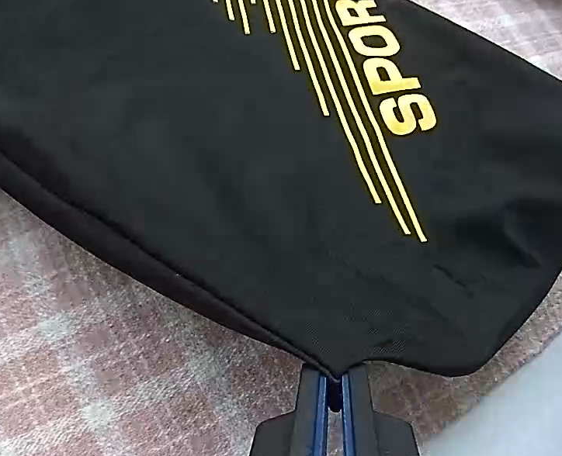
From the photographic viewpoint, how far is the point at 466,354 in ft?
0.535

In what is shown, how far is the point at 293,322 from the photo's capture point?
0.150 m

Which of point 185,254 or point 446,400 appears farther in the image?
point 446,400

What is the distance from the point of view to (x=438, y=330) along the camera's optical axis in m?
0.166

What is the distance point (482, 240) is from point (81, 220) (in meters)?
0.155

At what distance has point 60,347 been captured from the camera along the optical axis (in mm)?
168

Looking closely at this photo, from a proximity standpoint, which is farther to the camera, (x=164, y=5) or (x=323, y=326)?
(x=164, y=5)

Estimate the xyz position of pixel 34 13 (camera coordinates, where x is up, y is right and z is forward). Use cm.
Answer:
(9.7, -11.4, 18.0)

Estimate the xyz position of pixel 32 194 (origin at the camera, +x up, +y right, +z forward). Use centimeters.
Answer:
(1.3, -9.3, 16.1)

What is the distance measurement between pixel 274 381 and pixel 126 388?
0.058 meters

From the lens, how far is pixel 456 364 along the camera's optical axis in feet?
0.525

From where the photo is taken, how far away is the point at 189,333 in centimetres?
17.9

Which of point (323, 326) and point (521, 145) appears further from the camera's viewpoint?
point (521, 145)

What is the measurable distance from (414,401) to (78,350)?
141 mm

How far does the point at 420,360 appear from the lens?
15.7cm

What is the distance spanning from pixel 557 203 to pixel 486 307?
59 millimetres

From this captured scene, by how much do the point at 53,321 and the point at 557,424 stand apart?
0.791ft

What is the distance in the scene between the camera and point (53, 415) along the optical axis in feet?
0.524

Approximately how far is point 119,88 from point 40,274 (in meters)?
0.080

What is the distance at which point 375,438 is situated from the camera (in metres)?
0.097

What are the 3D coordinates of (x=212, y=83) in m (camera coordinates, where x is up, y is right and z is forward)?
(0.058, -0.029, 0.187)
